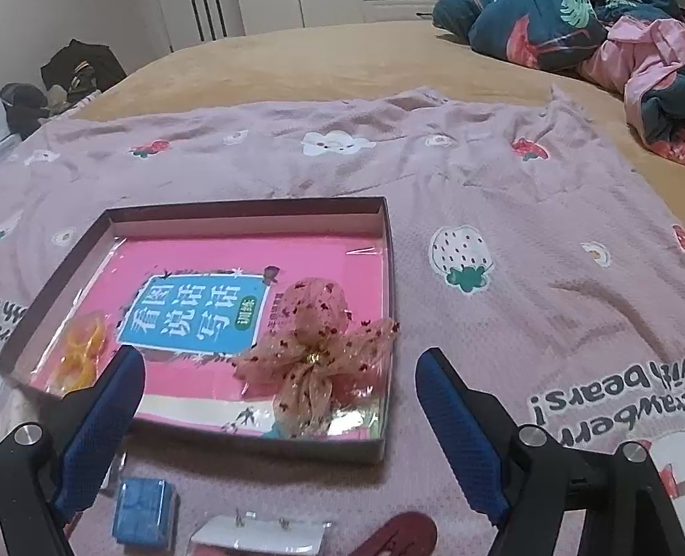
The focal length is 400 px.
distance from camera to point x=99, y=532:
0.177 metres
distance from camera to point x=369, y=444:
0.200 metres
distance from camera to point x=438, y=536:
0.181 metres
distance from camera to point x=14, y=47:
1.346 metres
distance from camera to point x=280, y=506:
0.203 metres
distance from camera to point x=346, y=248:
0.364 metres
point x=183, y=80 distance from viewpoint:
0.941 metres
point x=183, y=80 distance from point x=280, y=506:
1.073 metres
